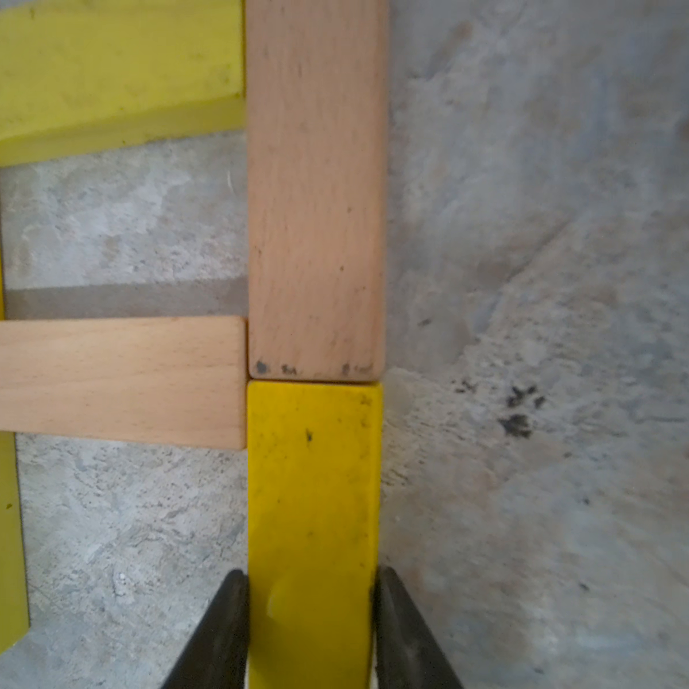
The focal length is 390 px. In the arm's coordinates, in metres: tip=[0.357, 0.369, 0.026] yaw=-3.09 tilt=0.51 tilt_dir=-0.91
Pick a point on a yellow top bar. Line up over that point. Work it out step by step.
Yellow top bar: pixel (93, 78)
Where the gripper would land: (308, 585)
Offset right in the image ≈ -0.051 m
Offset up in the image ≈ 0.115 m
Image right, in the arm's axes = (cos(yaw), sin(yaw)) = (cos(-3.09), sin(-3.09)) = (-0.999, -0.052)
Image up, in the arm's axes = (-sin(yaw), cos(yaw)) = (0.052, -0.999)
Move = offset right × image right + offset up × image up = -0.051 × (-0.999, -0.052) + 0.115 × (0.052, -0.999) = (0.057, -0.112) m
Goal = tip + move = (0.357, 0.369) + (0.057, -0.112) = (0.414, 0.257) m
Length of the move = √(0.057² + (-0.112)²) = 0.126 m
Already lined up (within 0.02 m)? 0.126 ≥ 0.02, so no
